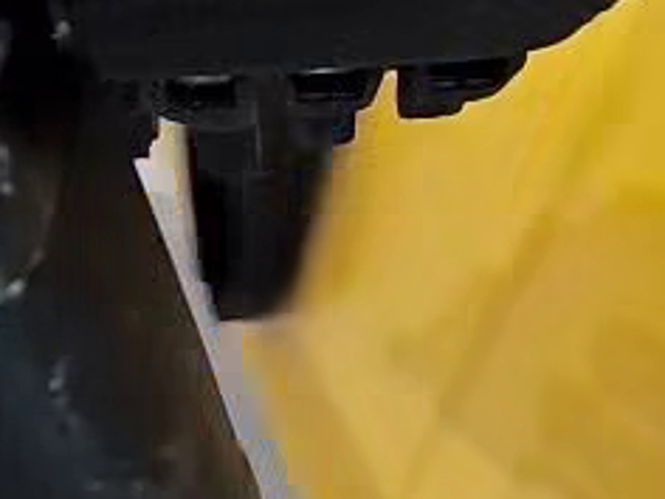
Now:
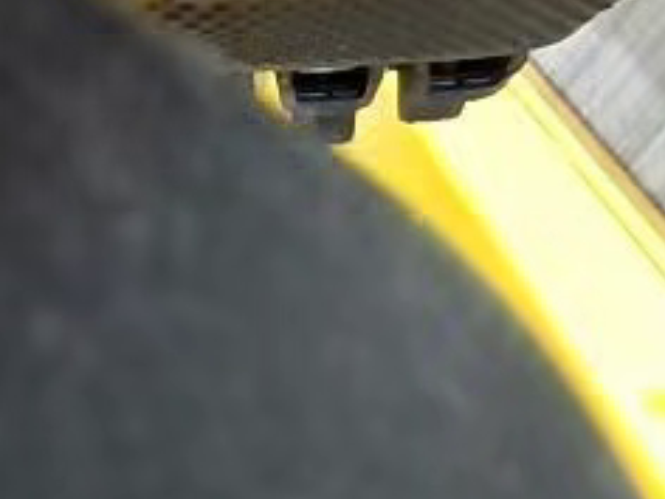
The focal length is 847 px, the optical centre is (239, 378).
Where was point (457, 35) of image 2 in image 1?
on the gripper
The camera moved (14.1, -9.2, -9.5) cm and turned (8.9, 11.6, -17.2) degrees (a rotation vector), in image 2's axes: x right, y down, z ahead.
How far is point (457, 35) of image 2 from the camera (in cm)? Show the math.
In image 1: it moves with the camera, so can't triangulate
Depth ≈ 8.1 cm
